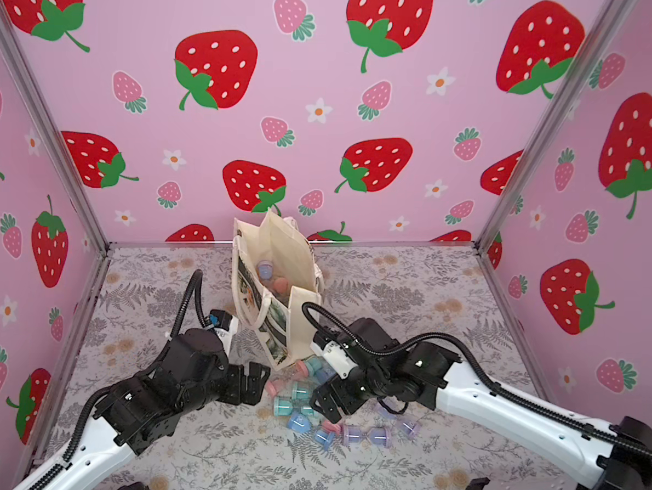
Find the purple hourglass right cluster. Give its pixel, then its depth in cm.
(417, 432), 85.8 cm
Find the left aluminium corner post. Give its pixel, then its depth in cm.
(10, 40), 79.9 cm
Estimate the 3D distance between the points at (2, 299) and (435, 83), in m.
1.050
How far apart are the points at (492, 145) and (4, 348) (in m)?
1.232
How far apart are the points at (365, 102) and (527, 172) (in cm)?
47.5
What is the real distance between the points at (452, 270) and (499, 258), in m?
0.159
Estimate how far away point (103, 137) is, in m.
0.999
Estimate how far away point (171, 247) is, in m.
1.232
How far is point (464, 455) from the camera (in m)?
0.846
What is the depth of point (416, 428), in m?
0.848
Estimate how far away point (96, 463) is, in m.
0.453
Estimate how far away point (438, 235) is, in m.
1.261
